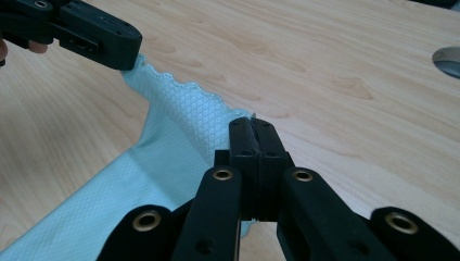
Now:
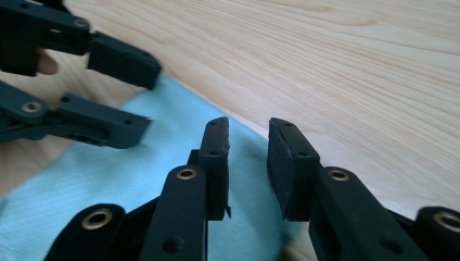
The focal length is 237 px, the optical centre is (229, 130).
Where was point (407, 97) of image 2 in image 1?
hidden
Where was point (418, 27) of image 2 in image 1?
[316, 124]
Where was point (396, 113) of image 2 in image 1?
hidden
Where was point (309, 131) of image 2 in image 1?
hidden
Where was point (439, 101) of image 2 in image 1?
hidden
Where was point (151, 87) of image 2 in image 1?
moved
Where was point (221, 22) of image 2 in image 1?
hidden
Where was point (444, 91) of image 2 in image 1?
hidden
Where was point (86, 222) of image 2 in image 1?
on the gripper
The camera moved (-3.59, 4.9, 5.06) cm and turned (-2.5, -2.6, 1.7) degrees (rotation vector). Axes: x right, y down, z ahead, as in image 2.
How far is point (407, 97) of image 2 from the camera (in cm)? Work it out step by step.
In image 1: hidden, so can't triangulate
Depth by eye: about 12.3 cm
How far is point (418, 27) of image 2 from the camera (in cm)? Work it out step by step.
In image 1: (316, 124)
Lens distortion: small
With the camera's turn undone = (316, 124) rotated by (2.5, 2.6, -1.7) degrees = (328, 111)
Shift in x = 328 - 418 = -90 px
Pixels from centre = 328 - 229 = 99 px
Depth = (focal length * move right - pixels from centre * move ahead) / shift = (237 * (-3.59) - 99 * 5.06) / (-90) = (-850.83 - 500.94) / (-90) = -1351.77 / (-90) = 15.0 cm
